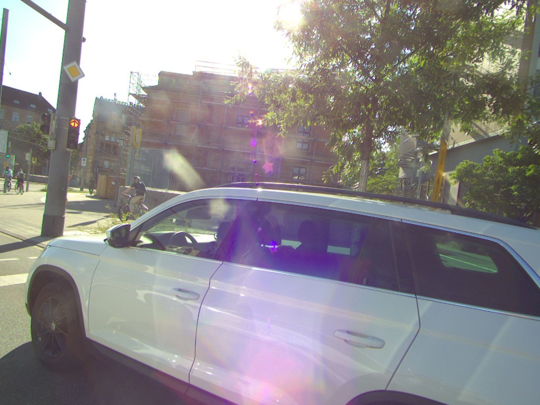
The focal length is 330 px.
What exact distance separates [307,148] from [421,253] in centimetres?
3251

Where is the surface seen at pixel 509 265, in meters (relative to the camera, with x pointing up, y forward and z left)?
(-0.26, 1.44, -1.01)

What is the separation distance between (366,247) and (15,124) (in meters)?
93.7

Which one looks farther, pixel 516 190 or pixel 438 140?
pixel 516 190

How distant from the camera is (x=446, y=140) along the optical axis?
4.62 metres

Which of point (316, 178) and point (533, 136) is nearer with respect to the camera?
point (533, 136)

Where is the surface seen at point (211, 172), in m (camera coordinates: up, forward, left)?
(2.84, 32.50, 5.73)

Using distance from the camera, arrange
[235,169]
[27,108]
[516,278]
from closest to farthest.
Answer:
[516,278], [235,169], [27,108]

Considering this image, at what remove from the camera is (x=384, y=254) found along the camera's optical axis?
1726mm

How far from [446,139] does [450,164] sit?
27477mm

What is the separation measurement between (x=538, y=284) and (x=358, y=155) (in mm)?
3858

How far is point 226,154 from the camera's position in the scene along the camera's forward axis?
32473 mm

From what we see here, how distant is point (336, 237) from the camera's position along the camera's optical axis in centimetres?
179

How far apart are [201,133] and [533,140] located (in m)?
31.7

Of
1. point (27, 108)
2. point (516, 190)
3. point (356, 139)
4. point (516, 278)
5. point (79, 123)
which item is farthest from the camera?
point (27, 108)

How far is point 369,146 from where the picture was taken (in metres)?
4.81

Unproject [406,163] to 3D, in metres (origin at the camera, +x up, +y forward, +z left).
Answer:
(3.36, 30.62, -12.30)

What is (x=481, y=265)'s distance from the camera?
1566 mm

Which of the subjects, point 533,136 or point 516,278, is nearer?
point 516,278

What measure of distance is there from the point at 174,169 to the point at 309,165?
1416 cm

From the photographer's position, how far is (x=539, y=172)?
17.5 m

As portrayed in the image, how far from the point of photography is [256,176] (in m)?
32.3

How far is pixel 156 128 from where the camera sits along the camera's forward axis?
1308 inches
